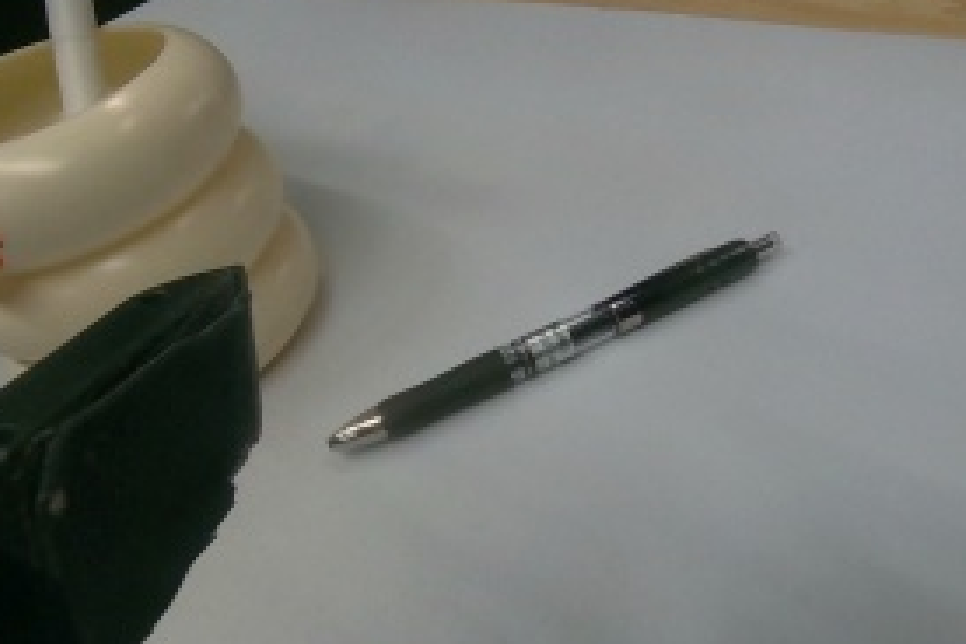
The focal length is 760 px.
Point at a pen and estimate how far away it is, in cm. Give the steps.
Pixel: (722, 264)
Opposite edges: (334, 446), (778, 239)
Apparent size = sqrt((778 - 334)^2 + (446 - 239)^2) = 490 px
Actual size: about 14.9 cm
Depth = focal length * actual size / apparent size = 760 * 14.9 / 490 = 23.1 cm
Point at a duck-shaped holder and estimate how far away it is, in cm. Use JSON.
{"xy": [50, 208], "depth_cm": 18.4}
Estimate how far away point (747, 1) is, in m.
0.450
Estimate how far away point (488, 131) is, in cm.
34.6
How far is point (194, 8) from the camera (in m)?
0.571
